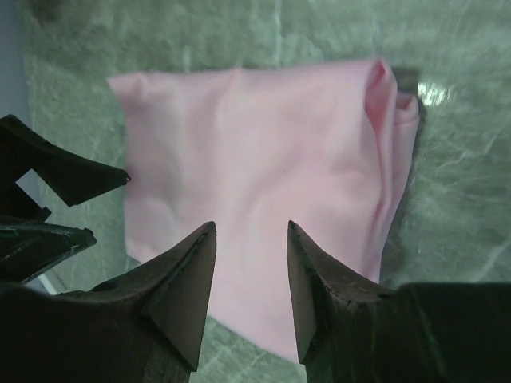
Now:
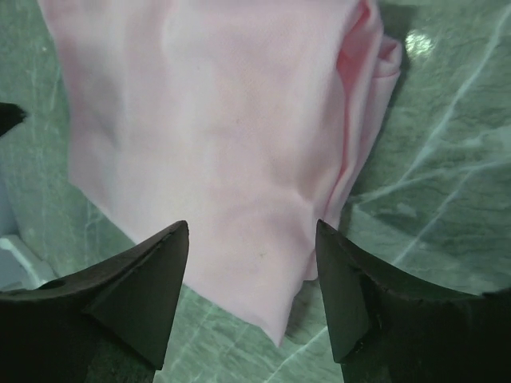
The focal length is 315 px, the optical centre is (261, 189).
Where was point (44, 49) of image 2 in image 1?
[111, 128]
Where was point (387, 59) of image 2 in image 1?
moved
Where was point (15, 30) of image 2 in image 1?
[86, 105]
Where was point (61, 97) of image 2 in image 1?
hidden
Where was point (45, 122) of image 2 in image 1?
hidden
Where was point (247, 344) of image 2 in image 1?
out of view
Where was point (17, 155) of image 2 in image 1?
hidden
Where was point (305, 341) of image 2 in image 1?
out of view
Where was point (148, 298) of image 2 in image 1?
on the gripper
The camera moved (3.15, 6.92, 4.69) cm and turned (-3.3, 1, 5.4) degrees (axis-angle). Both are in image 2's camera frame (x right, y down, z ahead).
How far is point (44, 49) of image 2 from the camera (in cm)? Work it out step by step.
Match in image 1: (111, 128)
Lens distortion: small
Corrected for the turn = (111, 128) rotated by (3.3, -1, -5.4) degrees = (96, 123)
Parallax in y = 123 - 49 = 74 px
Pixels from centre = 123 - 189 = -66 px
Depth = (focal length * move down - pixels from centre * move ahead) / parallax = (315 * 6.92 - (-66) * 4.69) / 74 = (2179.8 - (-309.54)) / 74 = 2489.34 / 74 = 33.6 cm
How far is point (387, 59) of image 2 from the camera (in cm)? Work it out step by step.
Match in image 1: it moved, so can't triangulate
Estimated depth: about 12.6 cm
